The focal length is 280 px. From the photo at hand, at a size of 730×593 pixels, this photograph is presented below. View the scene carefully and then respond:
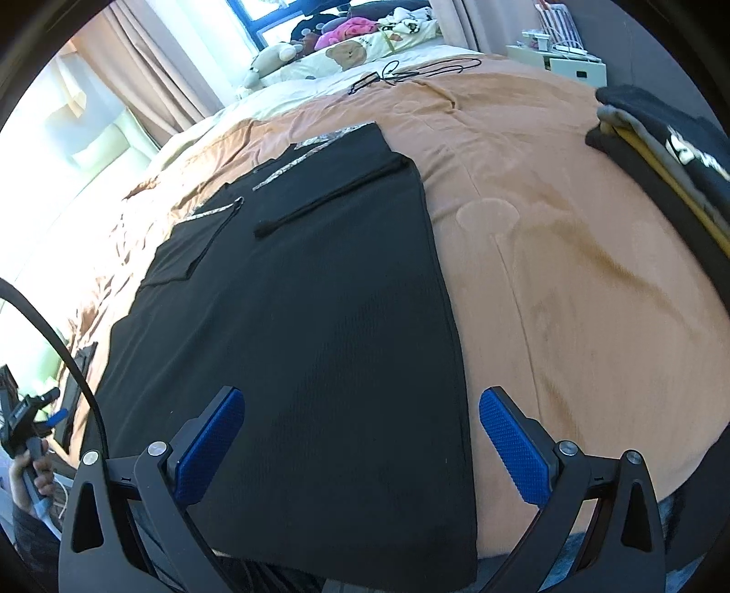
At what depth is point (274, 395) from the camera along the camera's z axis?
214mm

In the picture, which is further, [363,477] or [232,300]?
[232,300]

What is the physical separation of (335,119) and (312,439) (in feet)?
1.945

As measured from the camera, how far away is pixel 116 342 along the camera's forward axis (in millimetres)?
378

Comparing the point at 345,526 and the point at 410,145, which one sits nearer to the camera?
the point at 345,526

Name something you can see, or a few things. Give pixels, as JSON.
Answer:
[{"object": "black cable", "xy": [411, 71]}, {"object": "white nightstand", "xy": [561, 59]}]

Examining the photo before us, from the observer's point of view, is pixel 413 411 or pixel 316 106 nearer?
pixel 413 411

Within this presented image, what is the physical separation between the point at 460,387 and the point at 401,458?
0.190 ft

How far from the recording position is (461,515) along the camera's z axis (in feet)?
0.421

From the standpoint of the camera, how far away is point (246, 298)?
0.291 metres

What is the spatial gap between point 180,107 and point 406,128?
1.529m

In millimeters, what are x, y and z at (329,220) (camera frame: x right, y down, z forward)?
(-32, -98, 311)

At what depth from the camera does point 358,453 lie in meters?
0.170

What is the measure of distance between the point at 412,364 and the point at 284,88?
1292 millimetres

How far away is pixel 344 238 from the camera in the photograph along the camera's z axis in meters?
0.284

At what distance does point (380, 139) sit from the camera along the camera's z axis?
38.7 centimetres

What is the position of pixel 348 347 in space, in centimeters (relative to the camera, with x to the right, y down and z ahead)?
(-0.8, 2.9, 21.5)

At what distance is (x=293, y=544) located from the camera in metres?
0.143
